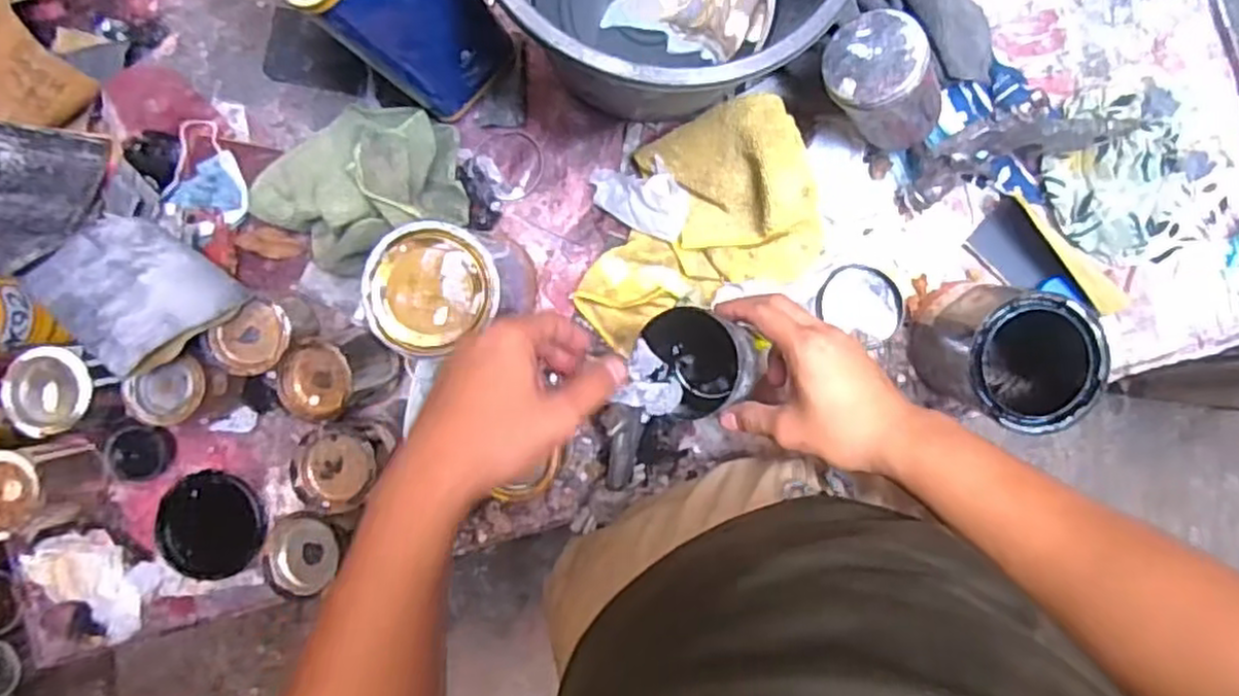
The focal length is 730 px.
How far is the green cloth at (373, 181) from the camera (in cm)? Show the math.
Edges: (249, 195), (468, 195)
Actual size ≈ 19.6 cm
Apparent size = 468 − 249 = 219 px
Distance = focal length × actual size ÷ apparent size = 730 × 19.6 ÷ 219 = 65.3 cm
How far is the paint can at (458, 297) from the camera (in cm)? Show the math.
Edges: (361, 290), (536, 290)
Actual size ≈ 15.0 cm
Apparent size = 536 − 361 = 175 px
Distance = focal length × actual size ÷ apparent size = 730 × 15.0 ÷ 175 = 62.6 cm
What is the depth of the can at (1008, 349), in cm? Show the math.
Edges: (906, 356), (1110, 356)
Actual size ≈ 16.8 cm
Apparent size = 1110 − 906 = 204 px
Distance = focal length × actual size ÷ apparent size = 730 × 16.8 ÷ 204 = 60.1 cm
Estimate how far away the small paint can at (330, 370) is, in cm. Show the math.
Edges: (275, 389), (401, 367)
Actual size ≈ 11.3 cm
Apparent size = √((401 − 275)² + (389 − 367)²) = 128 px
Distance = focal length × actual size ÷ apparent size = 730 × 11.3 ÷ 128 = 64.4 cm
